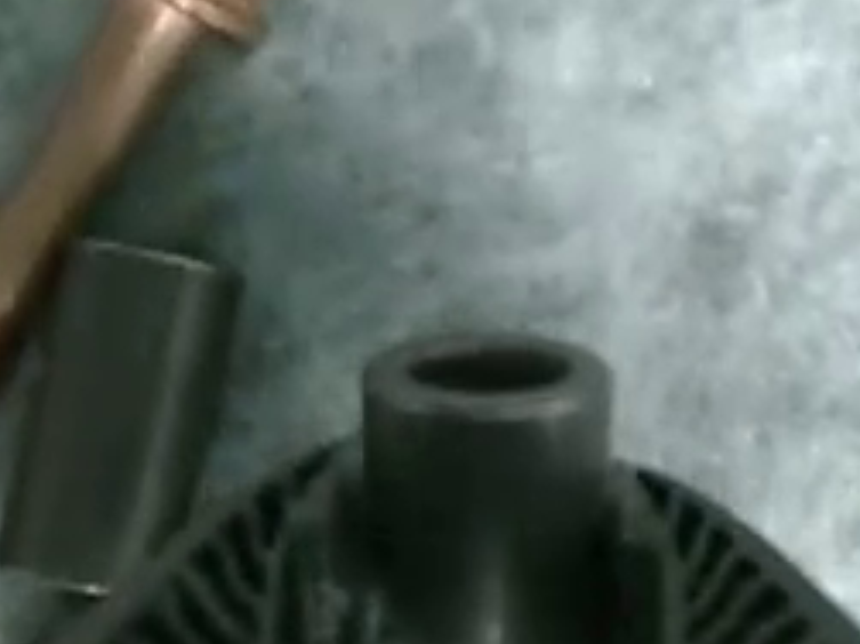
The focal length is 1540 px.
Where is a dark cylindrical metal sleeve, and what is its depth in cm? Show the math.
Pixel: (484, 429)
Endpoints: (375, 599), (597, 599)
Span in the image = 597 - 375 = 222 px
True span ≈ 1.6 cm
Distance from the camera = focal length * true span / span in the image = 1540 * 1.6 / 222 = 11.1 cm
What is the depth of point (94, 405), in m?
0.147
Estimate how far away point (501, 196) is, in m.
0.159
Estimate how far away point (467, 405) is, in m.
0.109
